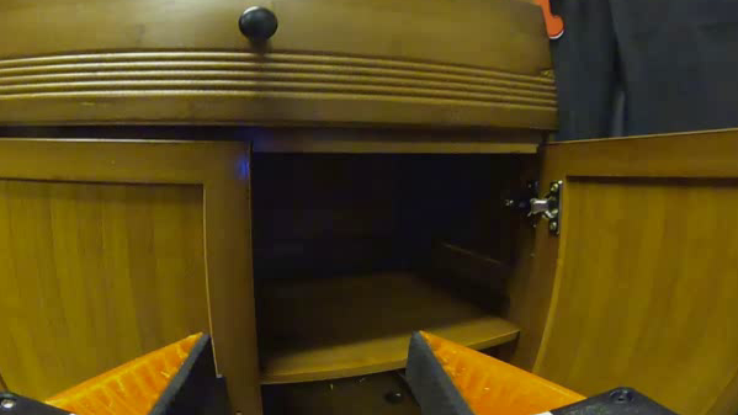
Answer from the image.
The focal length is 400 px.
Q: Depth to the spot at pixel (325,235), please.
A: 0.605 metres.
Q: What is the distance between the camera and the spot at pixel (399,22)?
A: 0.275 metres.
Q: Quick one: depth of the spot at pixel (222,346)?
A: 0.273 metres.
Q: What is the true 3D distance from the spot at pixel (616,355) to the spot at pixel (222,346)?
A: 0.310 metres.
Q: Depth-wise, the spot at pixel (316,168) or the spot at pixel (245,88): which comes first?
A: The spot at pixel (245,88).
Q: Can you tell me whether the spot at pixel (616,355) or the spot at pixel (30,166) is closer to the camera?
A: The spot at pixel (30,166).
